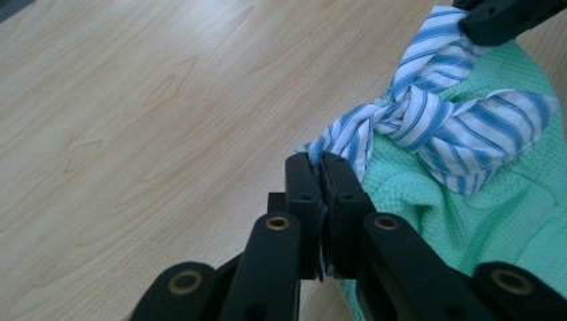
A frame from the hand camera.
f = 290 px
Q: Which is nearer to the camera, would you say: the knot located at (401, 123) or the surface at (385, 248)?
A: The surface at (385, 248).
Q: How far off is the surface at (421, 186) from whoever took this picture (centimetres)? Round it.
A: 11 cm.
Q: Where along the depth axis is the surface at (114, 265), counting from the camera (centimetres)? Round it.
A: 17 cm.
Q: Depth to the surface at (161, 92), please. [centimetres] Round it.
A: 22 cm.
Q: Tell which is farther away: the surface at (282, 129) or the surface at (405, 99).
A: The surface at (282, 129).
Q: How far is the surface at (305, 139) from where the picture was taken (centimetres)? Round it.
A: 20 cm.
